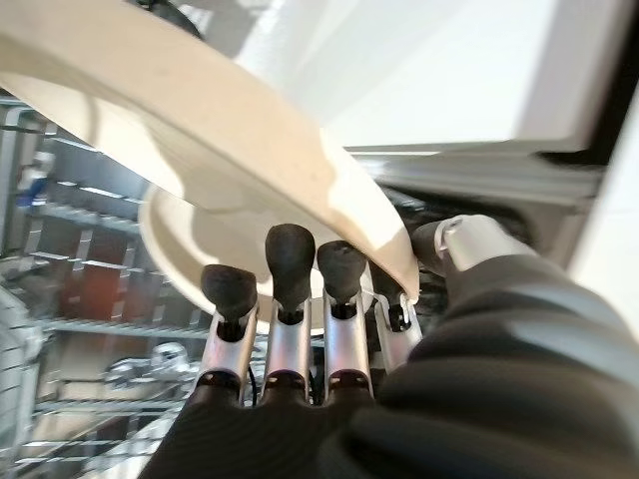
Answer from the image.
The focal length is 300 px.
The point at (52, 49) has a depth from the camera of 0.059 meters.
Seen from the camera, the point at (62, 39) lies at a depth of 0.059 meters.
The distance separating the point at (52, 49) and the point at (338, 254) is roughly 0.076 meters.
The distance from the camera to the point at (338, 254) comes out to 0.086 meters.
